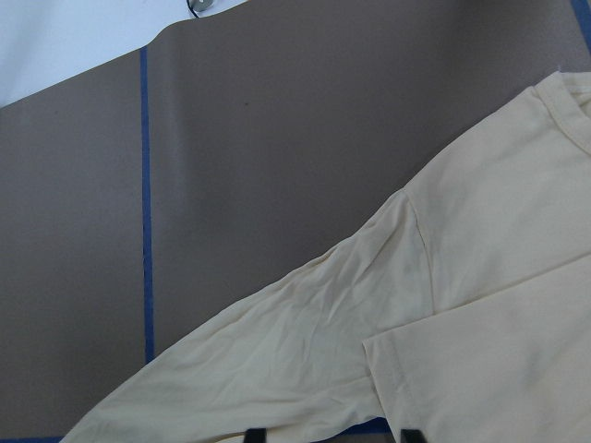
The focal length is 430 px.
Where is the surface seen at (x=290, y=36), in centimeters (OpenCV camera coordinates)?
(-0.6, -17.5, 40.7)

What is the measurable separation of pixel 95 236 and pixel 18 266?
11.5 cm

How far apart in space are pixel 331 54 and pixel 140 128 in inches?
8.47

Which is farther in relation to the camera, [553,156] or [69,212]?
[69,212]

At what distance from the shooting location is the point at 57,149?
49.7cm

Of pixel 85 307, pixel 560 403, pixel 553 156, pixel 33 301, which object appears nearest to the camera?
pixel 560 403

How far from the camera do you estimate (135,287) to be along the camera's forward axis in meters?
0.41

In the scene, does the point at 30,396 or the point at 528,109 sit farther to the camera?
the point at 30,396

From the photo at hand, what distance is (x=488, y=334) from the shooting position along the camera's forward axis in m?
0.28

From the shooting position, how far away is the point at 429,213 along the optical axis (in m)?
0.32

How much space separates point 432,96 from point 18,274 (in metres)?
0.47

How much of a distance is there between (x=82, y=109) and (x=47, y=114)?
59 millimetres

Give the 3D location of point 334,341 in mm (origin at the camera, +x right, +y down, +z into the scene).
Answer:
(29, 92, 324)

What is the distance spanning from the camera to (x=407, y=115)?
34.6 cm

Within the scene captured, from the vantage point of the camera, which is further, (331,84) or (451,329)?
(331,84)

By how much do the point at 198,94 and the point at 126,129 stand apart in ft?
0.31

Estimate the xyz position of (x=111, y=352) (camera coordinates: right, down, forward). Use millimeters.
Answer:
(-175, 125, 403)

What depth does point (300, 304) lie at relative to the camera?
34.0 cm

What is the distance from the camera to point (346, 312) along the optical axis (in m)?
0.33

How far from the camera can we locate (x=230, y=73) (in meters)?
0.42

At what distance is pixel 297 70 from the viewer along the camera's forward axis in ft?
1.30

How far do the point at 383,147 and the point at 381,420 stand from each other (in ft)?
0.68

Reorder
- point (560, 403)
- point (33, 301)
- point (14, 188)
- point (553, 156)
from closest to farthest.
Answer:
point (560, 403) → point (553, 156) → point (33, 301) → point (14, 188)
